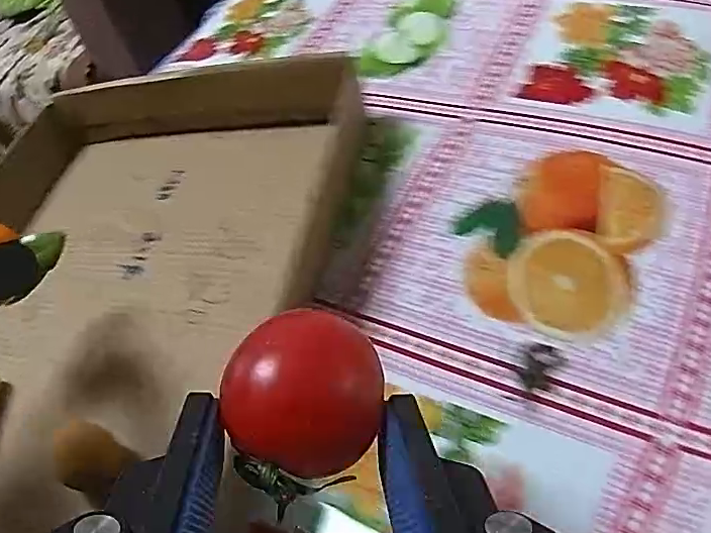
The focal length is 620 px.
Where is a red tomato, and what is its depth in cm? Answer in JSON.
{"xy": [299, 393], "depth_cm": 10.5}
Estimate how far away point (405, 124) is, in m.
0.291
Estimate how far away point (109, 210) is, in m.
0.318
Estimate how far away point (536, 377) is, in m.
0.186
